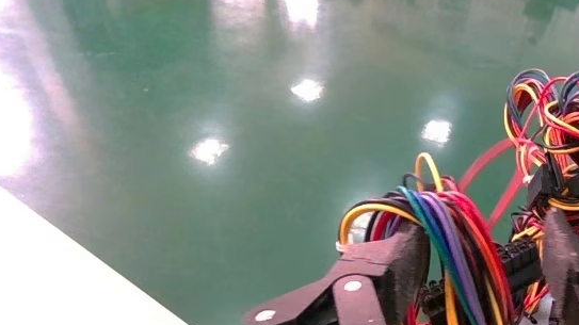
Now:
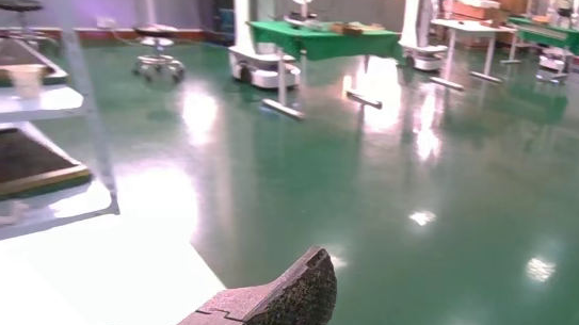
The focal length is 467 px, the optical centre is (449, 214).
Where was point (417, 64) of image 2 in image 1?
out of view
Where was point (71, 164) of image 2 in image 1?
out of view
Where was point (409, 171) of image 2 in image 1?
[276, 32]
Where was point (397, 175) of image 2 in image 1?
[260, 38]
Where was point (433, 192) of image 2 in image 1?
[309, 56]
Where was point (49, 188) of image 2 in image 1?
out of view
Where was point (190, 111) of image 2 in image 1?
out of view
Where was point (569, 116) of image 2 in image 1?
out of view
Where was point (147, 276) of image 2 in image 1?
out of view
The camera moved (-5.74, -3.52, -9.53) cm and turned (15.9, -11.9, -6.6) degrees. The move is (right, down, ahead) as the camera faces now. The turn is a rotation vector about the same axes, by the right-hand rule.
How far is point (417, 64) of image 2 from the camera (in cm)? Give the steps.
In image 1: out of view, so can't triangulate
Depth by eye ≈ 470.9 cm
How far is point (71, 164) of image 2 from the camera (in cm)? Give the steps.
In image 1: out of view, so can't triangulate
Depth by eye ≈ 151.7 cm
